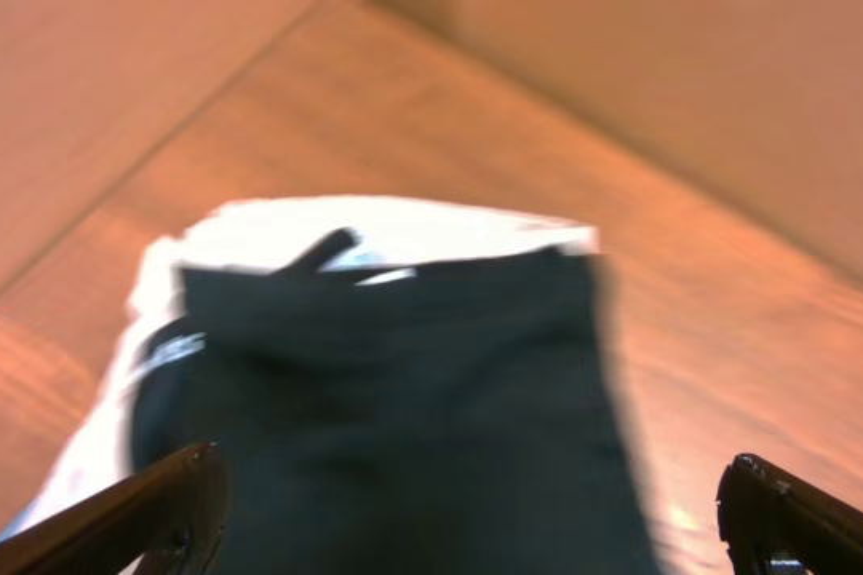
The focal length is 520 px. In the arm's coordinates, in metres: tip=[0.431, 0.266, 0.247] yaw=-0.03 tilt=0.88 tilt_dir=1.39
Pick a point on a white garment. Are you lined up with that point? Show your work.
White garment: pixel (254, 233)
Spot straight below the gripper: (401, 502)
Error right in the image ~ -0.114 m
Error up in the image ~ 0.176 m
Image right, in the arm's axes = (cos(yaw), sin(yaw)) = (cos(-0.03), sin(-0.03)) = (1.000, -0.030)
Image up, in the arm's axes = (-sin(yaw), cos(yaw)) = (0.030, 1.000)
Move = error right * image right + error up * image up = -0.114 * (1.000, -0.030) + 0.176 * (0.030, 1.000) = (-0.109, 0.179) m
Target = tip + move = (0.431, 0.266) + (-0.109, 0.179) = (0.322, 0.445) m
Distance to move = sqrt((-0.109)**2 + 0.179**2) = 0.210 m
Lined up (within 0.02 m)? 0.210 >= 0.02, so no
